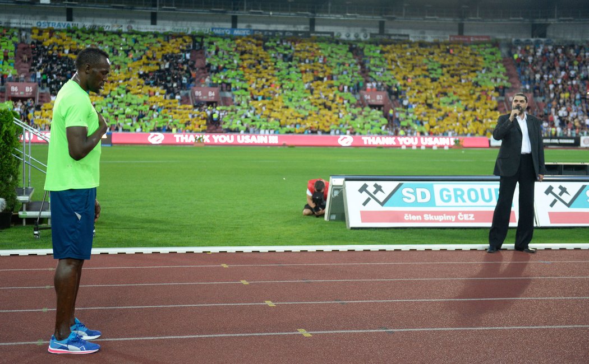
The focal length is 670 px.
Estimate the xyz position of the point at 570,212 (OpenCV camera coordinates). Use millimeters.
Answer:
(4668, 517, 11273)

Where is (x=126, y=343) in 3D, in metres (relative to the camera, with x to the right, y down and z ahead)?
(-1.16, 1.11, 4.61)

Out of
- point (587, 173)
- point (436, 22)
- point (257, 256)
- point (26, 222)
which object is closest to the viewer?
point (257, 256)

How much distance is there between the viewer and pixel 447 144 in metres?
44.9

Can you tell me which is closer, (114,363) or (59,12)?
(114,363)

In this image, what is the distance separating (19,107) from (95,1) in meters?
12.8

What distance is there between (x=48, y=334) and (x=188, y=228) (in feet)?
19.8

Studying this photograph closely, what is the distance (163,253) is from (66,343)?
408cm

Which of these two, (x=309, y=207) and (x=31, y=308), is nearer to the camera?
(x=31, y=308)

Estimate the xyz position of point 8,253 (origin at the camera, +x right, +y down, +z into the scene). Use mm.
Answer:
(-3467, 866, 8078)

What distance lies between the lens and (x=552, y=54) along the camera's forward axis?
184 ft

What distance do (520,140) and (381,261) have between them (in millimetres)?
2435

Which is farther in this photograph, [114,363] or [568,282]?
[568,282]

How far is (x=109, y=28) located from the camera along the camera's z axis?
5203 centimetres

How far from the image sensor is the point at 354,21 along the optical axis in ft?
189

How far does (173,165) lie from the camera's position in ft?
82.2

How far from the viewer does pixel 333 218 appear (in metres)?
12.0

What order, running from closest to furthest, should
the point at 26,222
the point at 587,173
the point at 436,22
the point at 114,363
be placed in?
the point at 114,363 → the point at 26,222 → the point at 587,173 → the point at 436,22

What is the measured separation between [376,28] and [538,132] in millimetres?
50895

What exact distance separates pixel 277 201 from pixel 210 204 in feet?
5.21

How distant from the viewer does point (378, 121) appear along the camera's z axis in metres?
48.3

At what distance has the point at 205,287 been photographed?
6426mm

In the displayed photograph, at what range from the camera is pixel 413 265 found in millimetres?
7746
